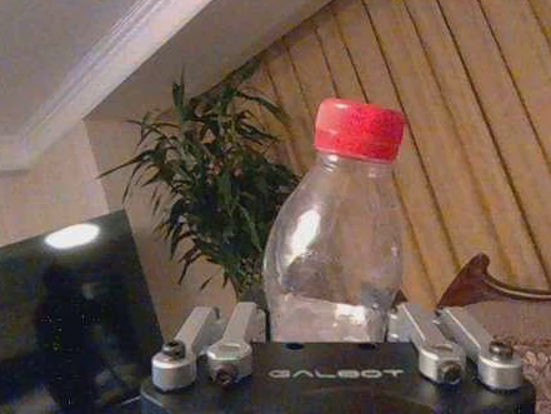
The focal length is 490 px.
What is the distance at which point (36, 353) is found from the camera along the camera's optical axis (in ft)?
7.184

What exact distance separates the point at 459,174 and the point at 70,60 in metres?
2.129

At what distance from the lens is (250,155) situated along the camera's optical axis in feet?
7.837

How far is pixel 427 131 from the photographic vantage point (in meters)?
2.348

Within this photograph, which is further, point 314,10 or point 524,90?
point 314,10

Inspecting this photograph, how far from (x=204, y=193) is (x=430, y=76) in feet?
3.979

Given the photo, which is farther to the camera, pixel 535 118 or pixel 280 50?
pixel 280 50

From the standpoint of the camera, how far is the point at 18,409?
205.3cm

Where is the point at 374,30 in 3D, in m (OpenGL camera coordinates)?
(0.510, 0.910, -2.460)

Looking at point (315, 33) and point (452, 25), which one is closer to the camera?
point (452, 25)

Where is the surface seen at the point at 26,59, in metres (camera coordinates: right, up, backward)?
(-1.272, 0.758, -2.510)

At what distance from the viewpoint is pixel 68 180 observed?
10.085 ft

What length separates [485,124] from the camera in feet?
7.109

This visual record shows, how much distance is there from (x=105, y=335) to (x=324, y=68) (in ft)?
5.833

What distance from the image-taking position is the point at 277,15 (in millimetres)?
2475

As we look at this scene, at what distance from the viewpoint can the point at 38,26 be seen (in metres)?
2.287

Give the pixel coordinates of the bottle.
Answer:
[339,240]

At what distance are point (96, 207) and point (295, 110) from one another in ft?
4.233
